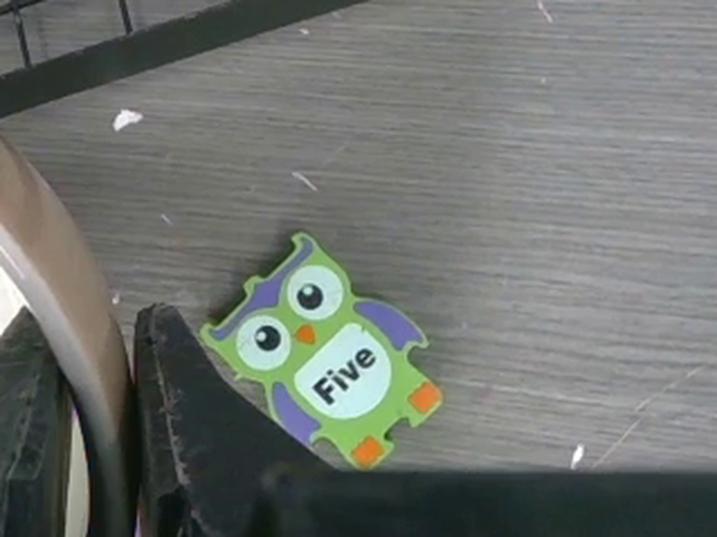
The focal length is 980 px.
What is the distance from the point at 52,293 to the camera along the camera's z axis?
0.10 m

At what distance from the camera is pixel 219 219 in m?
0.33

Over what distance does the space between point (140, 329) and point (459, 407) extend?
0.22 m

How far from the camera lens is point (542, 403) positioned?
34.0 cm

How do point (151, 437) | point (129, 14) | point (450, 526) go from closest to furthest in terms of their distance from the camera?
point (450, 526) < point (151, 437) < point (129, 14)

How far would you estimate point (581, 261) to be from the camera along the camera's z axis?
0.34 meters

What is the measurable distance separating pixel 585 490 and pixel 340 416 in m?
0.28

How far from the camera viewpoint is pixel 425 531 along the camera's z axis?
0.04 m

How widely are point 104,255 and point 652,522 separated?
0.31m

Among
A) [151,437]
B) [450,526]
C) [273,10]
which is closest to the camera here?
[450,526]

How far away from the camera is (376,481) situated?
36 mm

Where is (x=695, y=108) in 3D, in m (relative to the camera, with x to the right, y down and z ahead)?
(0.104, -0.052, 0.340)

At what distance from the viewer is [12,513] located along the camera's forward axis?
70 millimetres

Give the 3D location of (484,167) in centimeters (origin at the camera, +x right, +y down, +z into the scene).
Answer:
(3.9, -3.4, 33.7)

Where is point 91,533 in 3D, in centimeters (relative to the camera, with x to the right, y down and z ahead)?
(-3.1, 3.1, 11.1)

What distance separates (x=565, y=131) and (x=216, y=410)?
0.850ft

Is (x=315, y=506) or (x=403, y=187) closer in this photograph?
(x=315, y=506)

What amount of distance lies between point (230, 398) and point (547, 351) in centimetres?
24.8

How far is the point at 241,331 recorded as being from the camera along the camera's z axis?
315 mm

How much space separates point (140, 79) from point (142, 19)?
21 mm

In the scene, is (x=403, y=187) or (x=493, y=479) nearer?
(x=493, y=479)

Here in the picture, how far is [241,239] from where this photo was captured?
33.2 centimetres
